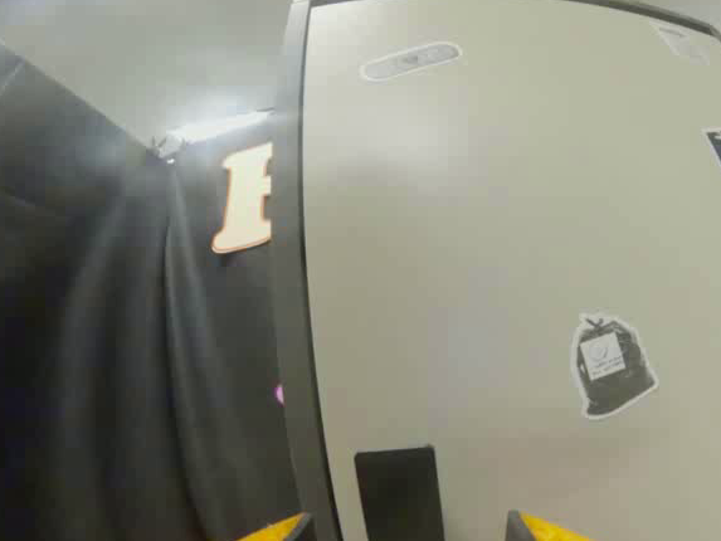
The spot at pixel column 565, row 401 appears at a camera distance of 16 centimetres.
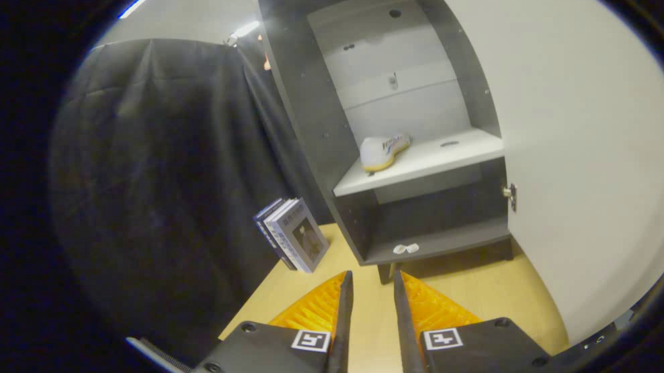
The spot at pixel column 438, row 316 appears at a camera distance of 7 centimetres.
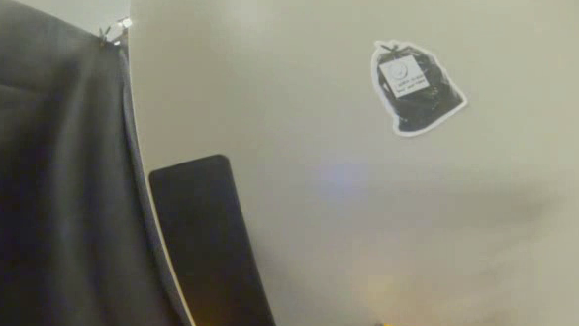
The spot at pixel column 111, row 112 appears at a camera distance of 76 centimetres.
